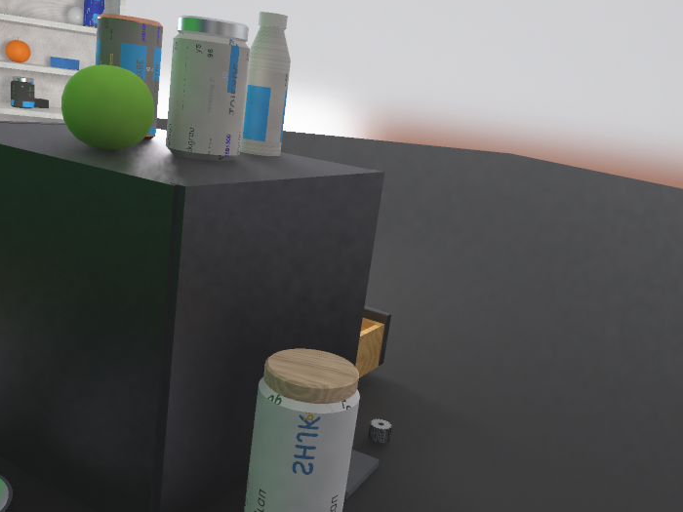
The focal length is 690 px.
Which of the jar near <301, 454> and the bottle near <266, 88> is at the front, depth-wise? Of the jar near <301, 454> and the bottle near <266, 88>, the camera is closer to the jar.
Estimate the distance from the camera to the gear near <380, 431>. The gear near <380, 431> sits 74.4 centimeters from the camera.
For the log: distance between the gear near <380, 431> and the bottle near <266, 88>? The bottle near <266, 88> lies at a distance from the gear near <380, 431> of about 38.4 centimeters.
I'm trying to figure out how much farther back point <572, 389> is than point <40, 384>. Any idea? Relative to point <40, 384>, point <572, 389> is further back by 40.2 centimeters.
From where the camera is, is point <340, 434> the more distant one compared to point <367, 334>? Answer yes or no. No
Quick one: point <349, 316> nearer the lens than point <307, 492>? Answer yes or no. No
